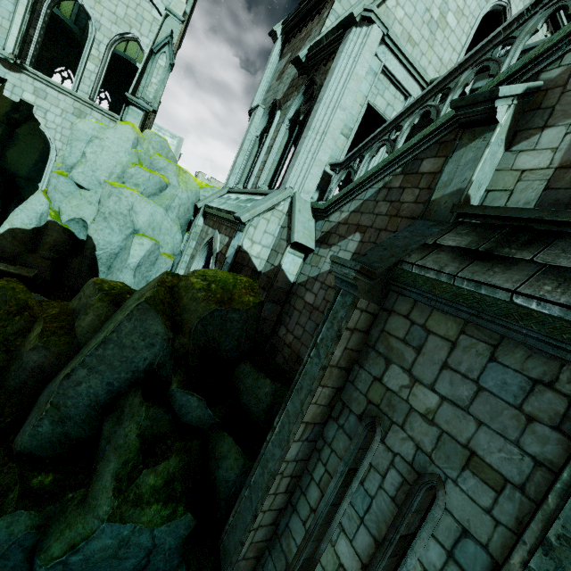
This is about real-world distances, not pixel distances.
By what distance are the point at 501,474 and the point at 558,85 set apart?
5.55 m

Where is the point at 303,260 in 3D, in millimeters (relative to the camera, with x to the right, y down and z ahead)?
(544, -729, 8484)

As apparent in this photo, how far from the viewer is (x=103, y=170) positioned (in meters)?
12.9

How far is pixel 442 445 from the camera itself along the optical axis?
130 inches

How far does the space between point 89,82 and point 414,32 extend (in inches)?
677

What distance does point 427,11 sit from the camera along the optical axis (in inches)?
360

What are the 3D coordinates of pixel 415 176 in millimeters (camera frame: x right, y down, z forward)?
(2765, -2328, 6082)

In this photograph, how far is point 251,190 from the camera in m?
11.6

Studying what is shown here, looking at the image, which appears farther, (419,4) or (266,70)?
(266,70)

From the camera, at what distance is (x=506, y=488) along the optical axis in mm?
2752

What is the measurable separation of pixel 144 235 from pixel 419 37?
40.6 ft

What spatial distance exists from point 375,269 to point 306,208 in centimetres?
493

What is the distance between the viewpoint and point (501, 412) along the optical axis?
2941 millimetres

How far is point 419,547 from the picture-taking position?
3.16m

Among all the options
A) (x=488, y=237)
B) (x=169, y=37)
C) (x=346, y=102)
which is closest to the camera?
(x=488, y=237)

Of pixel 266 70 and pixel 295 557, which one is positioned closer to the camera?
pixel 295 557

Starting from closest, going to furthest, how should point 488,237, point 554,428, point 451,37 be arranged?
point 554,428 → point 488,237 → point 451,37

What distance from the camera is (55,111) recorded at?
1580 centimetres

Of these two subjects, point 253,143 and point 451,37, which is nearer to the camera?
point 451,37

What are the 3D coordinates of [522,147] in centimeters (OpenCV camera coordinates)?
(374, -218, 451)

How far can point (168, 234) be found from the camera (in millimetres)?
13531

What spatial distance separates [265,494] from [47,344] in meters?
5.50

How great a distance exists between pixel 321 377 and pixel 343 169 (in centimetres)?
617
